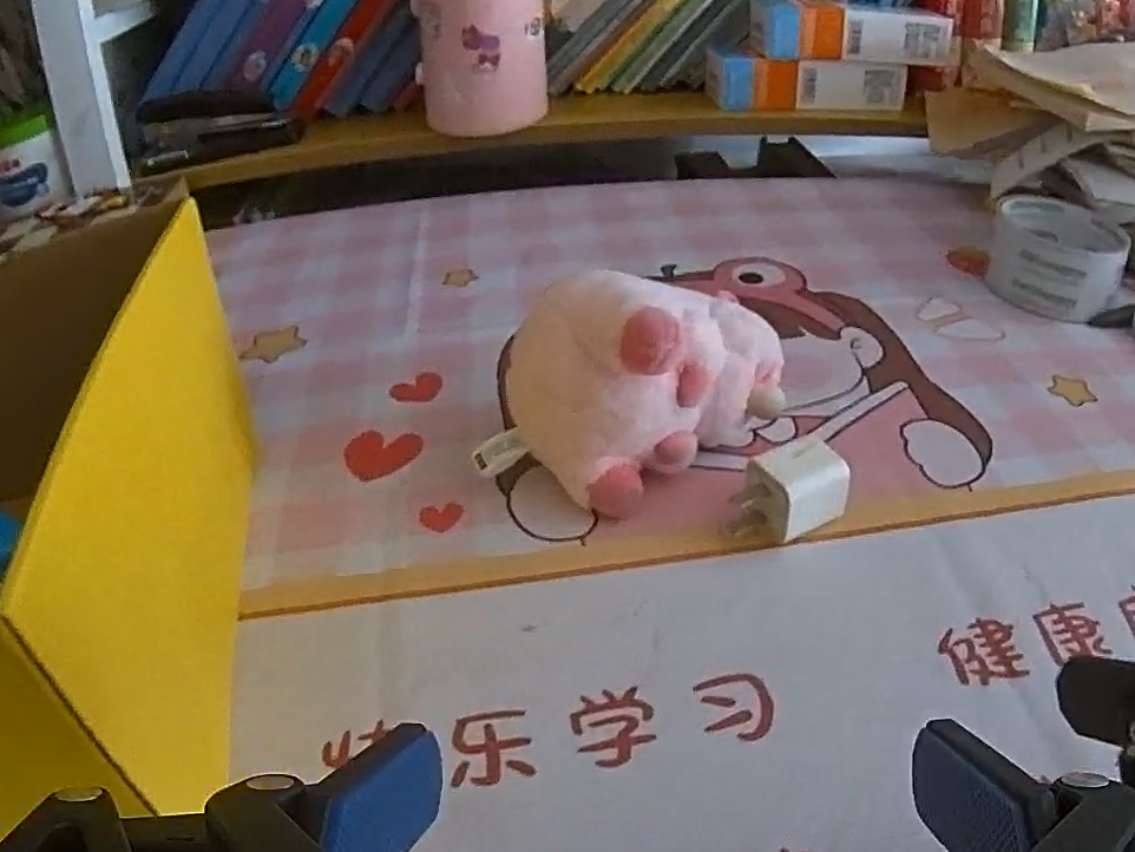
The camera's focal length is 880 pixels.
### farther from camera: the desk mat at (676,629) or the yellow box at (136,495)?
That's the desk mat.

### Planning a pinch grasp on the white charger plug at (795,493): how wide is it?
Just about 3.2 cm.

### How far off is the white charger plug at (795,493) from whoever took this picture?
29.4 cm, roughly.

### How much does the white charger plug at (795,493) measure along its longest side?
Looks like 4.7 cm.

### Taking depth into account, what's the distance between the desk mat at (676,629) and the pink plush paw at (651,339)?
Straight line: 9.3 cm.

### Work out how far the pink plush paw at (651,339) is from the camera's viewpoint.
Approximately 27.7 cm.

